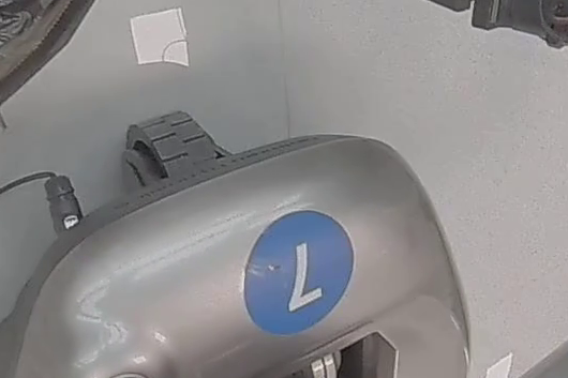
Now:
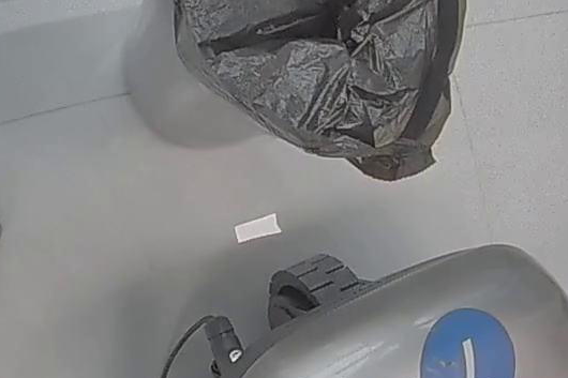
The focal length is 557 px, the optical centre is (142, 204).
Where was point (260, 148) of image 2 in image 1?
out of view
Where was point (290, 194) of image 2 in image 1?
hidden
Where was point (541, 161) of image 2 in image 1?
[376, 40]
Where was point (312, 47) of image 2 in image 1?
out of view
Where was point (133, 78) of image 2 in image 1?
out of view
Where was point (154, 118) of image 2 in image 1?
out of view
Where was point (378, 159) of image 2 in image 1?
out of view
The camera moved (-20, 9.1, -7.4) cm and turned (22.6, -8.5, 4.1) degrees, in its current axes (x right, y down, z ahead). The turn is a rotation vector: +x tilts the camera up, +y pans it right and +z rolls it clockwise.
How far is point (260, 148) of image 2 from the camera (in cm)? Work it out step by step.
In image 1: out of view, so can't triangulate
Depth ≈ 59.9 cm
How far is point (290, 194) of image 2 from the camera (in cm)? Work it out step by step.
In image 1: hidden, so can't triangulate
Depth ≈ 60.5 cm
